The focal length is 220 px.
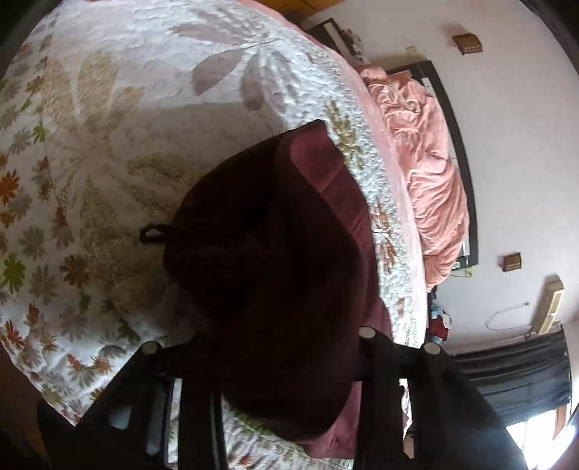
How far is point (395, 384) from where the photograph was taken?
0.052 meters

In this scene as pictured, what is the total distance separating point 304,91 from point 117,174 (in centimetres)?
24.6

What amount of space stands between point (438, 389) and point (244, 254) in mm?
94

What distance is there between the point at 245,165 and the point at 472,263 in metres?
2.454

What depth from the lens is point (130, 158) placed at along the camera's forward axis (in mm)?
78

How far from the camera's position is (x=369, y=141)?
1.503ft

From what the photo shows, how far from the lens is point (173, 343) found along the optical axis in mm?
82

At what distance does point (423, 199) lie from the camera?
1.153m

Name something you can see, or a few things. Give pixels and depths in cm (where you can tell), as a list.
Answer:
- crumpled pink blanket (427, 174): 105.1 cm
- dark curtain (518, 380)

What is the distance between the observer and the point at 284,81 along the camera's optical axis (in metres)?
0.203

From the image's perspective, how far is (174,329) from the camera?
0.084 m

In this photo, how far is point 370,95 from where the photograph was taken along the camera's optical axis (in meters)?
0.904

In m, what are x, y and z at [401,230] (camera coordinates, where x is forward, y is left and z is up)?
(0.590, -0.318, 0.021)

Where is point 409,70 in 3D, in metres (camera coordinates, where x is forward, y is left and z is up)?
(1.191, -0.934, 1.318)

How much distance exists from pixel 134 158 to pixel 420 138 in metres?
1.300

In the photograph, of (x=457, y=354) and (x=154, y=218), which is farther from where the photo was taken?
(x=457, y=354)

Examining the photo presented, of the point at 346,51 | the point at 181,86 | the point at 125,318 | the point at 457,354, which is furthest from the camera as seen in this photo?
the point at 457,354

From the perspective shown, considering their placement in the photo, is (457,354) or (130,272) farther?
(457,354)
